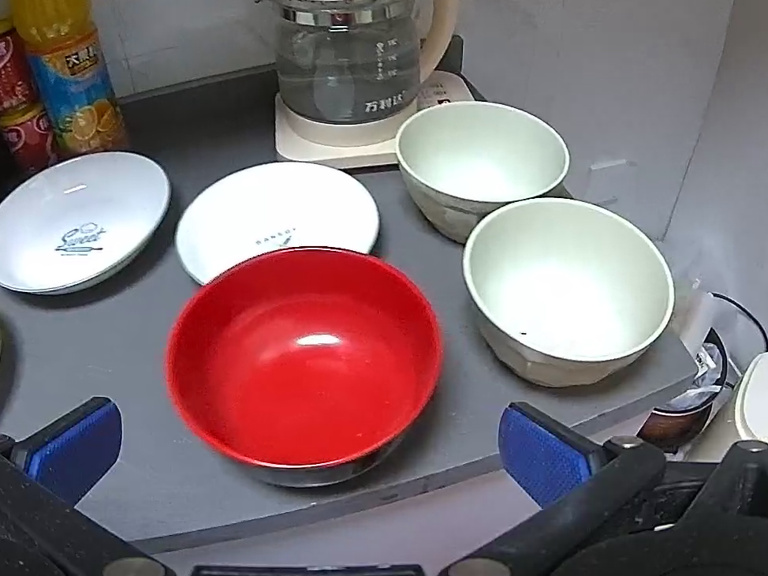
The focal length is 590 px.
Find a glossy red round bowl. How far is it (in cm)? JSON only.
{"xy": [303, 360], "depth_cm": 41.5}
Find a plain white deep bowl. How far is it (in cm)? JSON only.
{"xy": [570, 288], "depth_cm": 43.1}
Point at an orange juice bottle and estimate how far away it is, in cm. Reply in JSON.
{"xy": [54, 21], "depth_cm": 51.3}
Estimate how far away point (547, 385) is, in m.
0.38
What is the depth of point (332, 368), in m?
0.41
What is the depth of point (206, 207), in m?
0.54
